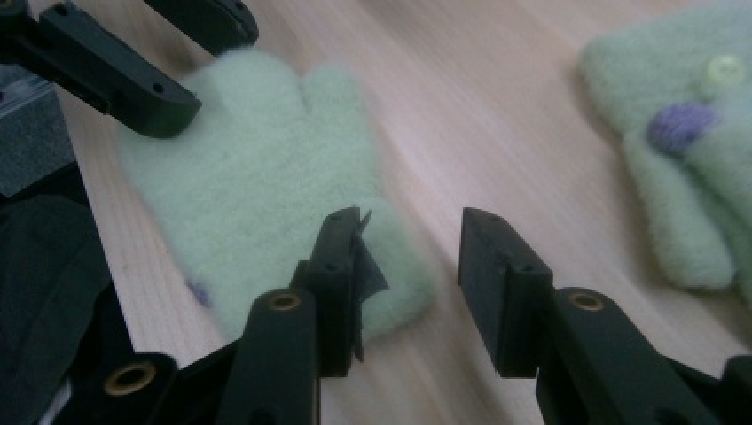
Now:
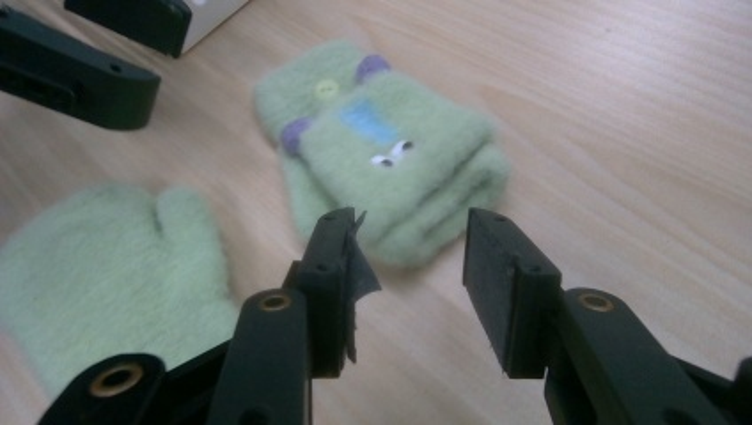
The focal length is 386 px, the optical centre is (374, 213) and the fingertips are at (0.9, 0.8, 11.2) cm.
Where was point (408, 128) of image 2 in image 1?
out of view
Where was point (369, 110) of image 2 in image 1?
out of view
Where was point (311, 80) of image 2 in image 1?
[702, 50]
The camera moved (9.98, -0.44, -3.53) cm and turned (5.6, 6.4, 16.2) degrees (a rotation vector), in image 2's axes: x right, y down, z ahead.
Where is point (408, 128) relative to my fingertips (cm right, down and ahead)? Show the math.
Match in image 1: out of view, so can't triangulate
Depth: about 15.1 cm
Right of the camera = (x - centre x) * depth / focal length = (408 - 374) * 15.1 / 386 = 1.3 cm
Down from the camera = (y - centre y) * depth / focal length = (128 - 213) * 15.1 / 386 = -3.3 cm
From the fingertips = (right, down, depth) - fingertips = (1.3, -3.3, 15.1) - (0.9, 0.8, 11.2) = (0.4, -4.1, 3.9) cm
Between the fingers? no
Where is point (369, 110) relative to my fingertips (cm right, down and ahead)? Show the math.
Match in image 1: out of view, so can't triangulate
Depth: about 15.8 cm
Right of the camera = (x - centre x) * depth / focal length = (369 - 374) * 15.8 / 386 = -0.2 cm
Down from the camera = (y - centre y) * depth / focal length = (110 - 213) * 15.8 / 386 = -4.2 cm
From the fingertips = (right, down, depth) - fingertips = (-0.2, -4.2, 15.8) - (0.9, 0.8, 11.2) = (-1.1, -5.0, 4.6) cm
Between the fingers? no
